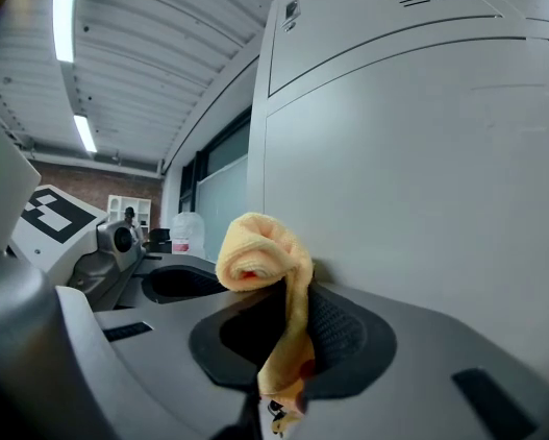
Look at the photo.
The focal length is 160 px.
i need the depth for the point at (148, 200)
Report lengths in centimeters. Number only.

343.2

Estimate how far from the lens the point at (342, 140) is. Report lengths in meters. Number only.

0.096

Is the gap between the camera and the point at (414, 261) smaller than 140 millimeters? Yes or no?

Yes.

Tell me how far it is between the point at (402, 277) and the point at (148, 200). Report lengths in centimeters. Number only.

467.6

